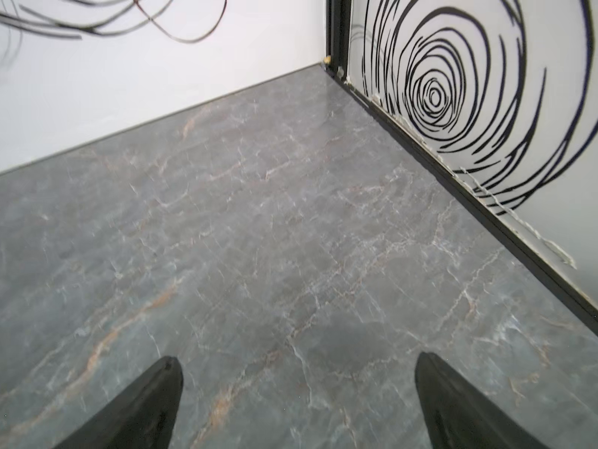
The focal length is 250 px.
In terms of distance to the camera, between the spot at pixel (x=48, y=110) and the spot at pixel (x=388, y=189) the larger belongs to the spot at pixel (x=48, y=110).
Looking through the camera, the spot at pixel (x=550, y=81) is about 0.197 meters away.
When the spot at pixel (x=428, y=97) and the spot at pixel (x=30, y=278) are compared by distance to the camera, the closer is the spot at pixel (x=30, y=278).
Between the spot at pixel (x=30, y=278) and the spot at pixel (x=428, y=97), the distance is 0.473 meters.
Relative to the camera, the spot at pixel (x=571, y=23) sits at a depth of 0.176 meters.
